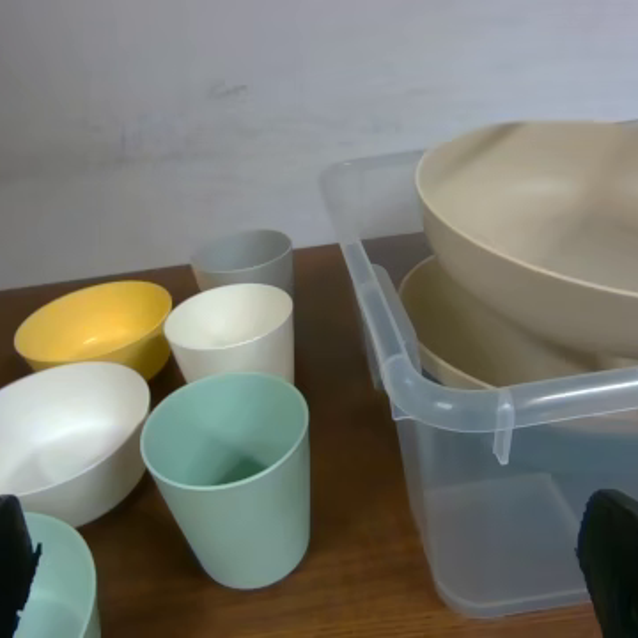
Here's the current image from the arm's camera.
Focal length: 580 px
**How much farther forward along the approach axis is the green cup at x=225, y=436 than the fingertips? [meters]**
0.168 m or so.

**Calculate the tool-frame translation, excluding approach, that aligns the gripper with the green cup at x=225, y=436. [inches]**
It's 1.7 in to the left and 4.4 in down.

